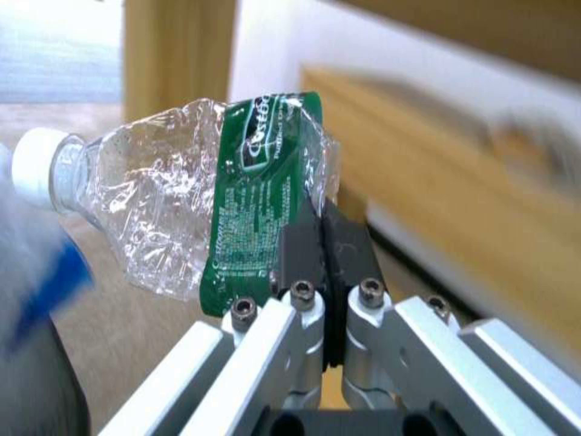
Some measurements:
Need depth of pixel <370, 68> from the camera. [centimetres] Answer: approximately 104.8 cm
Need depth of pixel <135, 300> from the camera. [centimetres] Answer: approximately 68.9 cm
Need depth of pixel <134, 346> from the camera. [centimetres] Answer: approximately 61.2 cm
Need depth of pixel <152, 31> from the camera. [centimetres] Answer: approximately 87.6 cm
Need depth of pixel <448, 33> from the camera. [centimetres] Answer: approximately 62.8 cm
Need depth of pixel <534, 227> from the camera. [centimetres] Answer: approximately 27.7 cm
